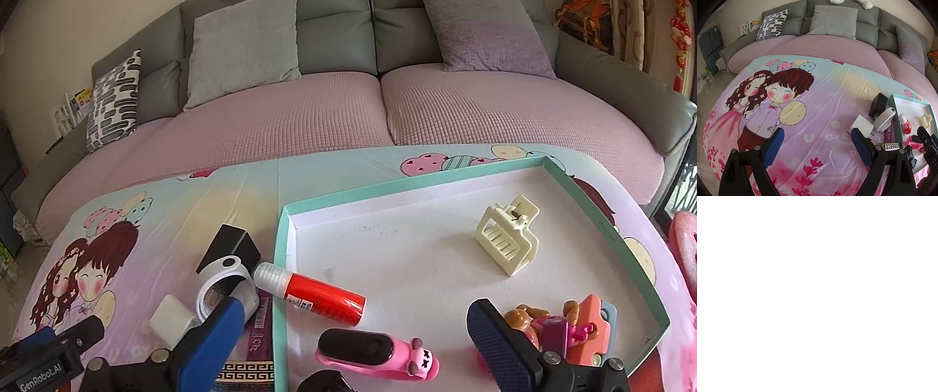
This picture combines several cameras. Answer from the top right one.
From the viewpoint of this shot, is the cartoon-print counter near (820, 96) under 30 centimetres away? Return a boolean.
true
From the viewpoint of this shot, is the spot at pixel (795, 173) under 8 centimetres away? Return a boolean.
false
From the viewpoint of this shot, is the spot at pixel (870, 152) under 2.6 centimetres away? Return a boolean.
false
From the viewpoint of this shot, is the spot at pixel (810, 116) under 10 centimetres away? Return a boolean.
false
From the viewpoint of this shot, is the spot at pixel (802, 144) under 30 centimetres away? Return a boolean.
true
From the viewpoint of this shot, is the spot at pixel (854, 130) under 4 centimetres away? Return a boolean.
false
